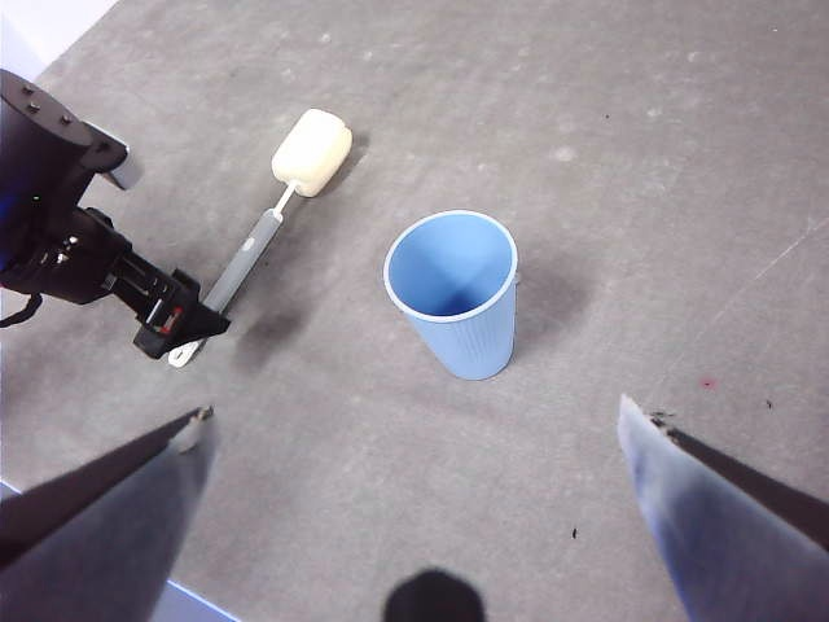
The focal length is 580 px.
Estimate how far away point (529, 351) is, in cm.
42.7
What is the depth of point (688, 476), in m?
0.10
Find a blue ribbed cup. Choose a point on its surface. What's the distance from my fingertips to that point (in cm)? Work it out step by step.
Where the fingertips would meet: at (424, 421), depth ≈ 13.4 cm
Blue ribbed cup: at (450, 266), depth ≈ 40.2 cm
Ahead = object depth - fingertip depth = 40.2 - 13.4 = 26.8 cm
Right of the fingertips ≈ 1.8 cm
Down from the fingertips ≈ -5.6 cm
Total distance = √(ahead² + right² + down²) = √(26.8² + 1.8² + (-5.6)²) = 27.4 cm
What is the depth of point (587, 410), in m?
0.40
